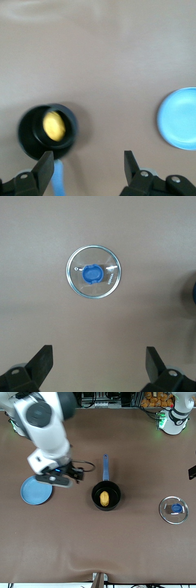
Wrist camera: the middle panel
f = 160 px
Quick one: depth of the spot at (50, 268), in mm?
525 mm.
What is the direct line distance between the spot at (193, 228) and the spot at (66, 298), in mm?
466 mm.
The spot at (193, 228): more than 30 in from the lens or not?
No.
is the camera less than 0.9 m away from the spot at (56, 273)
Yes.
